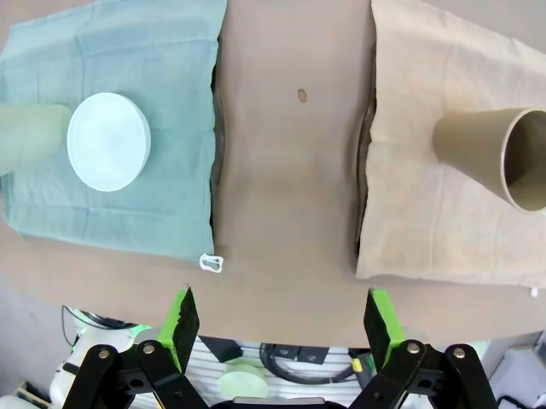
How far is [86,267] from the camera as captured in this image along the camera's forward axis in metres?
0.43

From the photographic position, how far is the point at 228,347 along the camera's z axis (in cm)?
63.1

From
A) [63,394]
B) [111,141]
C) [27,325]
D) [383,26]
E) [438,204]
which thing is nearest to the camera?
[383,26]

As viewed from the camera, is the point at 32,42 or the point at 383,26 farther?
the point at 32,42

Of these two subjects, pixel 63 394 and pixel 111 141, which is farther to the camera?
pixel 63 394

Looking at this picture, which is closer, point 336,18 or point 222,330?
point 336,18

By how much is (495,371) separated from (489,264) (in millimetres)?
2130

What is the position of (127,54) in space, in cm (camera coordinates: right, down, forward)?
(-18.1, -19.4, 31.7)

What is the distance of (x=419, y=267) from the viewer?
1.211 ft

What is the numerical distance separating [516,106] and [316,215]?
31.4cm

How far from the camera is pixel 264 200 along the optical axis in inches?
14.92

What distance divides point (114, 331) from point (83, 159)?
0.47 metres

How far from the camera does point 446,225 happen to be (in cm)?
36.2

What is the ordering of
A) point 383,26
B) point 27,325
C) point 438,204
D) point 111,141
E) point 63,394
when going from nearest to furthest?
point 383,26
point 111,141
point 438,204
point 63,394
point 27,325

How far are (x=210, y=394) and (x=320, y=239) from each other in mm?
597

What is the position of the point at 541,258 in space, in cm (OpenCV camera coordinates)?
(42.1, 7.4, 35.5)

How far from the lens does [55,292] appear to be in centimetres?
46.1

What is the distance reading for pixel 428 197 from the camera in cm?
35.4

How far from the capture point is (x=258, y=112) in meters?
0.34

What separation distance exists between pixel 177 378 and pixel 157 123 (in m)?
0.33

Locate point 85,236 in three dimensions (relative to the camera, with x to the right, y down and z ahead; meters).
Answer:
(-0.271, 0.036, 0.388)

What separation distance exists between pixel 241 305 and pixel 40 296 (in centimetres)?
41.4

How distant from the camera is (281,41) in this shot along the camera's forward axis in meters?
0.32
